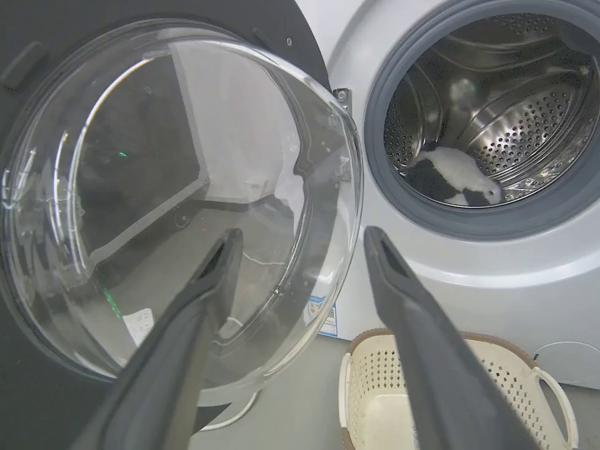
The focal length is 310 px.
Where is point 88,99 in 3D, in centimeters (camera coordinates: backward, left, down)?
(-17.8, 12.6, -7.5)

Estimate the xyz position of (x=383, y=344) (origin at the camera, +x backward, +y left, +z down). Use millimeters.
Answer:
(-546, -149, 216)

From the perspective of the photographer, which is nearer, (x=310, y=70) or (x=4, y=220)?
(x=4, y=220)

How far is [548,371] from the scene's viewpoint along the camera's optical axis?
53.1cm

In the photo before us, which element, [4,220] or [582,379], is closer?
[4,220]

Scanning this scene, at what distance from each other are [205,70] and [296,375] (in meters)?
0.62

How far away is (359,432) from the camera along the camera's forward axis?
52.4cm

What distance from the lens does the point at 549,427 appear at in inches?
15.65

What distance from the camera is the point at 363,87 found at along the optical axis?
419 millimetres

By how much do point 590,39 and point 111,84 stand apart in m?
0.47

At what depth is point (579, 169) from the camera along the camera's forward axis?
0.40 meters

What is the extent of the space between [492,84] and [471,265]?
0.44m

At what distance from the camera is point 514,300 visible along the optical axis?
1.579ft

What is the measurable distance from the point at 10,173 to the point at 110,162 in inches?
1.94

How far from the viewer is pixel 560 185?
427mm

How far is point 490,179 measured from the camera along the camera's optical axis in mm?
629

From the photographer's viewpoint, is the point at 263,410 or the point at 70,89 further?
the point at 263,410
